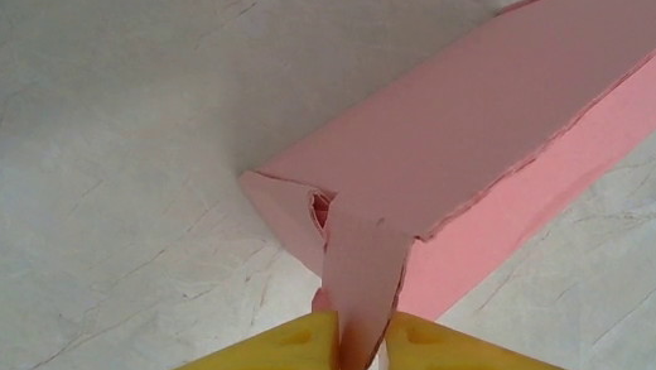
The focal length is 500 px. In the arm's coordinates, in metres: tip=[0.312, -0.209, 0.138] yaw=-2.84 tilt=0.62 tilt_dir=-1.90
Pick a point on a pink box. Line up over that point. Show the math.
Pink box: at (410, 196)
Going straight down, the gripper lands at: (359, 338)
Error right in the picture ≈ 0.007 m
Error up in the picture ≈ 0.027 m
Picture right, in the arm's axes = (cos(yaw), sin(yaw)) = (cos(-2.84), sin(-2.84)) = (-0.955, -0.297)
Picture up, in the arm's axes = (-sin(yaw), cos(yaw)) = (0.297, -0.955)
Move = error right × picture right + error up × picture up = 0.007 × (-0.955, -0.297) + 0.027 × (0.297, -0.955) = (0.001, -0.028) m
New position = tip + move = (0.312, -0.209) + (0.001, -0.028) = (0.313, -0.237) m
Distance to move = √(0.001² + (-0.028)²) = 0.028 m
Lined up to begin with (within 0.02 m)? 0.028 ≥ 0.02, so no
